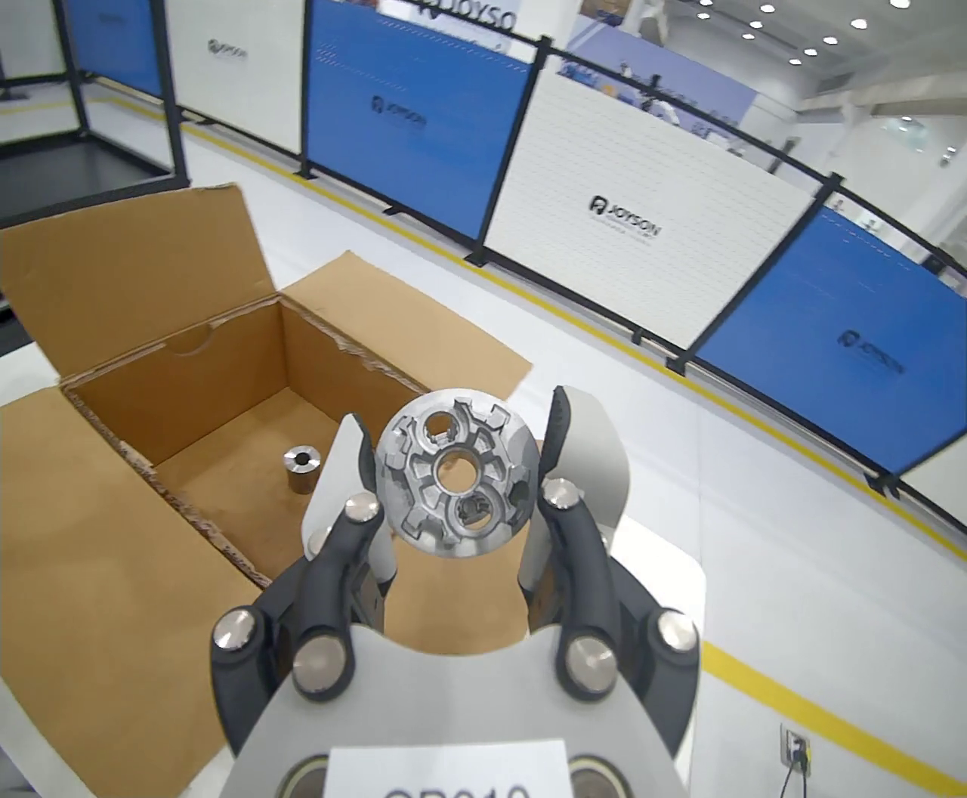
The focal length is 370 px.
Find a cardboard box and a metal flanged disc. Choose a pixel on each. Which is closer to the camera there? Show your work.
Cardboard box: at (149, 505), depth ≈ 24.1 cm
Metal flanged disc: at (434, 456), depth ≈ 11.7 cm
Depths: 11.7 < 24.1
Closer: metal flanged disc
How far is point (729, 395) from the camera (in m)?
2.16
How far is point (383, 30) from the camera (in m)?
1.86
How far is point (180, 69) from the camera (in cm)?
235.0
